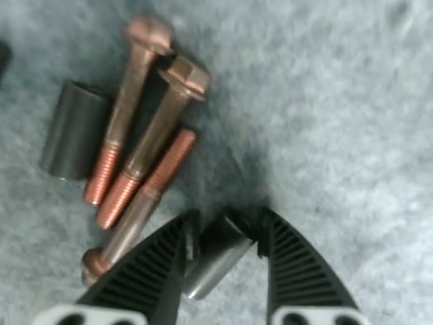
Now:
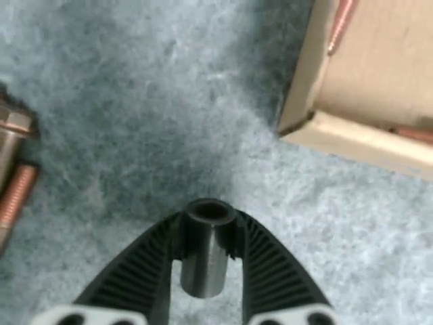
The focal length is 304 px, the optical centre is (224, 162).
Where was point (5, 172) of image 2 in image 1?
[165, 136]
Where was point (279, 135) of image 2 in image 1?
out of view
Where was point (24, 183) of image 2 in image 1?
[184, 151]
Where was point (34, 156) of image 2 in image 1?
[196, 121]
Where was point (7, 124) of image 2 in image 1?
[186, 82]
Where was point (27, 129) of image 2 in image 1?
[203, 91]
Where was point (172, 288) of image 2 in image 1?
hidden
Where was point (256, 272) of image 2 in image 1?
on the gripper
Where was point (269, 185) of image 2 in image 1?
out of view
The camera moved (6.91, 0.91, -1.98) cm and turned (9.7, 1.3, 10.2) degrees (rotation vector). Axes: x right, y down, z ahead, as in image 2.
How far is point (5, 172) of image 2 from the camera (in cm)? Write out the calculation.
In image 1: (165, 136)
Lens distortion: small
With the camera's turn undone = (165, 136) rotated by (-9.7, -1.3, -10.2) degrees = (159, 199)
Disparity in x = 159 − 5 = 154 px
Pixels from centre = 159 − 224 = -65 px
Depth = (focal length × move right − pixels from centre × move ahead) / disparity = (304 × 6.91 − (-65) × (-1.98)) / 154 = (2100.64 − 128.7) / 154 = 1971.94 / 154 = 12.8 cm
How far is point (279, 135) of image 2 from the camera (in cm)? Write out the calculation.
In image 1: out of view, so can't triangulate
Depth by eye ≈ 12.4 cm
